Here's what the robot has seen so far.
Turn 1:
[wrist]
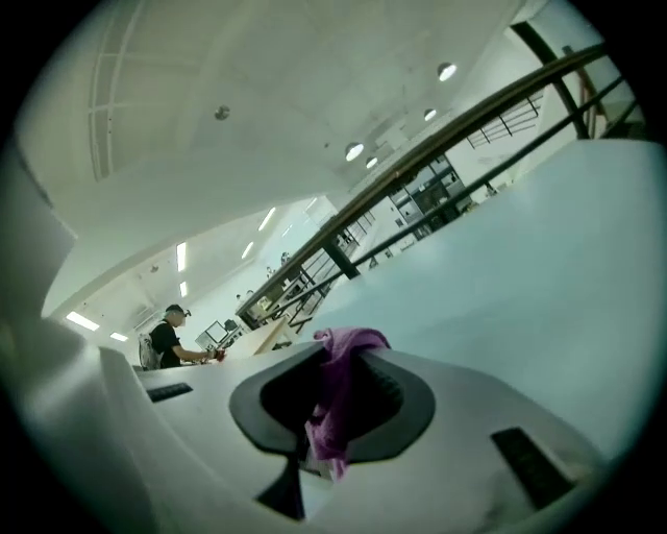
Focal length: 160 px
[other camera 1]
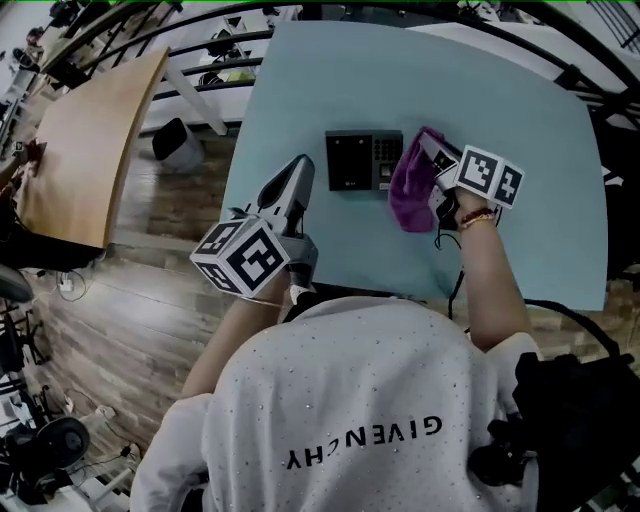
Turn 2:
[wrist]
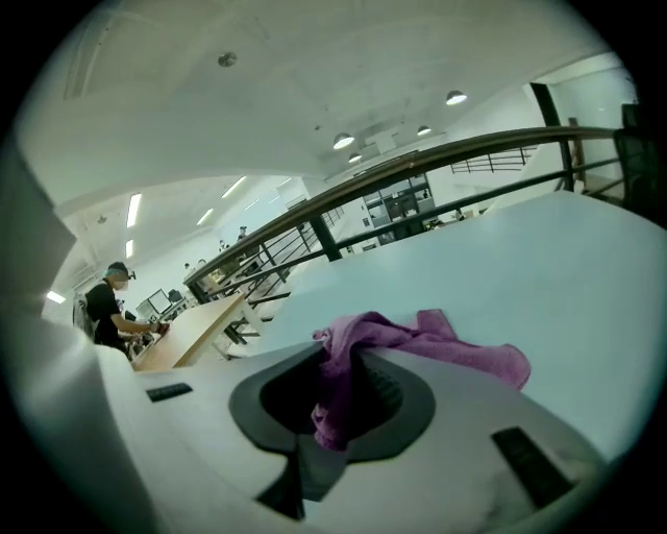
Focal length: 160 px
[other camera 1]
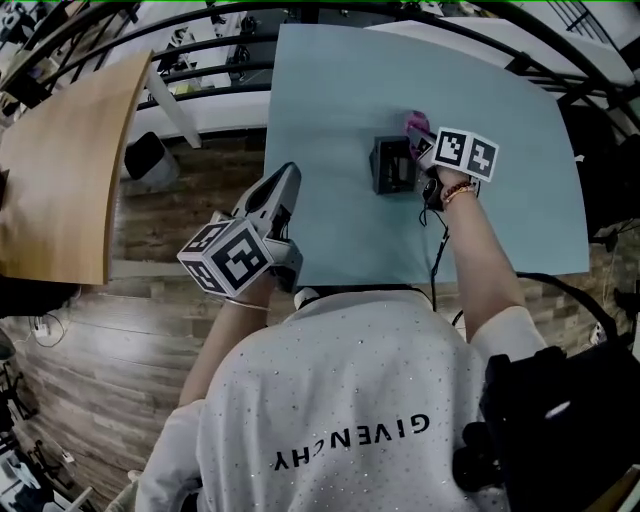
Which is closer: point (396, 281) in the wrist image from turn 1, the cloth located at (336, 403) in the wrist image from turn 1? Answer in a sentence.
It's the cloth located at (336, 403) in the wrist image from turn 1.
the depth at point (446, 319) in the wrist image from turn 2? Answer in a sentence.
That's 0.21 meters.
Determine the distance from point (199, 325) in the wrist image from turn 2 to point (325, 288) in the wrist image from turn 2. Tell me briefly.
0.80 meters or so.
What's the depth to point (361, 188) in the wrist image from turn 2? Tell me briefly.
Close to 0.58 meters.
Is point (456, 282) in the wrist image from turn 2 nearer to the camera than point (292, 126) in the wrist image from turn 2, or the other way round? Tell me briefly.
Point (456, 282) in the wrist image from turn 2, I think.
